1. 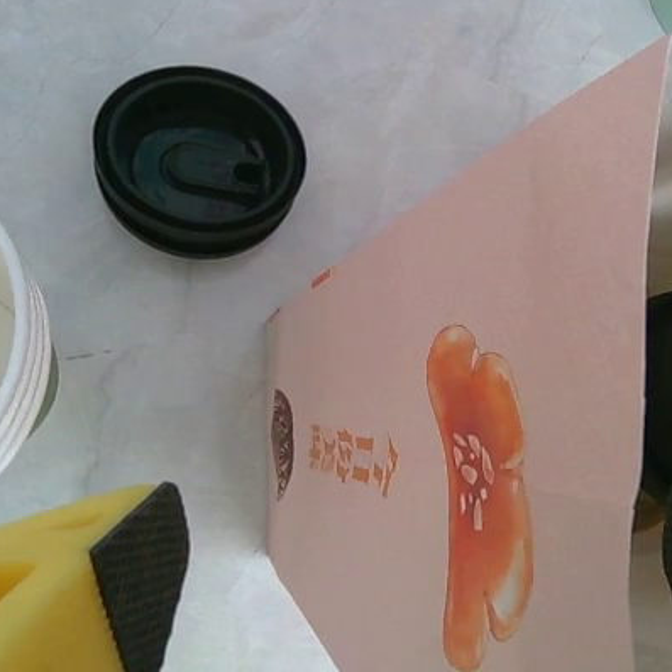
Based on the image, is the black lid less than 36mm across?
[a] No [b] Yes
a
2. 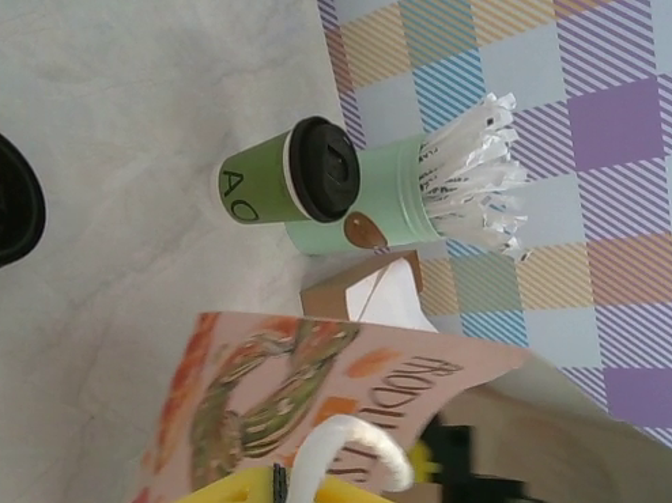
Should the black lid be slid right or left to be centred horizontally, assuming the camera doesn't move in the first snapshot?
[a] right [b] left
a
